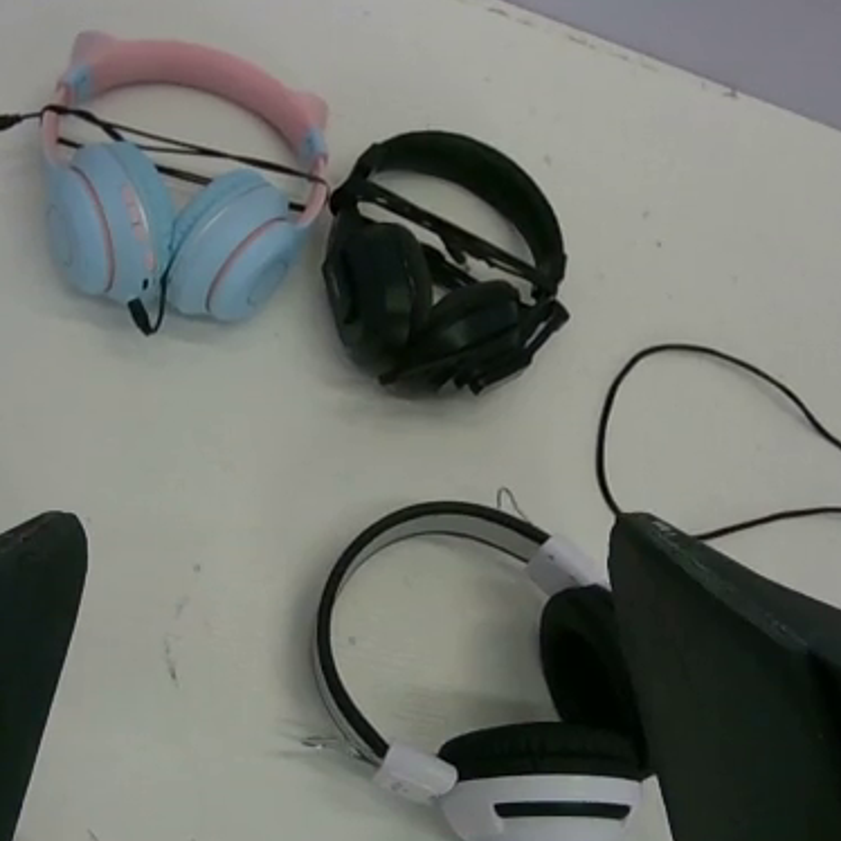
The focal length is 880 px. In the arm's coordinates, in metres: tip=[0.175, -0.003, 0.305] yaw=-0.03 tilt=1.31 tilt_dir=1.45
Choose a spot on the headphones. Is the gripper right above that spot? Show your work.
Headphones: pixel (347, 558)
Where the gripper would land: (157, 713)
Offset right in the picture ~ 0.093 m
Offset up in the picture ~ 0.083 m
Picture right, in the arm's axes = (cos(yaw), sin(yaw)) = (cos(-0.03), sin(-0.03)) = (1.000, -0.030)
Picture up, in the arm's axes = (-sin(yaw), cos(yaw)) = (0.030, 1.000)
Move = offset right * picture right + offset up * picture up = 0.093 * (1.000, -0.030) + 0.083 * (0.030, 1.000) = (0.095, 0.080) m
Target = tip + move = (0.175, -0.003) + (0.095, 0.080) = (0.270, 0.077) m
Length of the move = sqrt(0.095**2 + 0.080**2) = 0.124 m
Lined up (within 0.02 m)? 0.124 >= 0.02, so no
